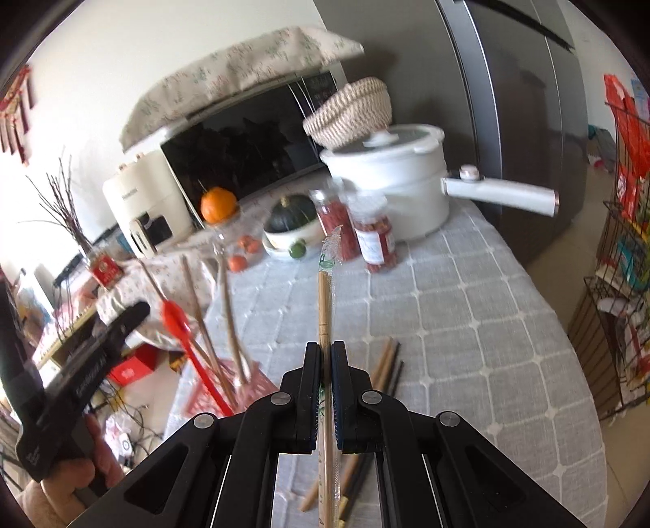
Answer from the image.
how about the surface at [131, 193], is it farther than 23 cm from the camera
yes
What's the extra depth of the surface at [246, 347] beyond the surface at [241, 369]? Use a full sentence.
The distance from the camera to the surface at [246, 347] exceeds that to the surface at [241, 369] by 17.8 cm.
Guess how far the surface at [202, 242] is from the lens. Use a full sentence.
Along the camera's viewing axis, the surface at [202, 242] is 60.4 cm out.
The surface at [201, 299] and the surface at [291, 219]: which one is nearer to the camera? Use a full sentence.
Between the surface at [201, 299] and the surface at [291, 219], the one closer to the camera is the surface at [291, 219].
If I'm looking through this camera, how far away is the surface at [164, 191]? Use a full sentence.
The z-distance from the camera to the surface at [164, 191] is 54.2 cm.
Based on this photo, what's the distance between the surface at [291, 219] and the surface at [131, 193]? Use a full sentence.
The vector from the surface at [291, 219] to the surface at [131, 193] has a length of 46.3 cm.
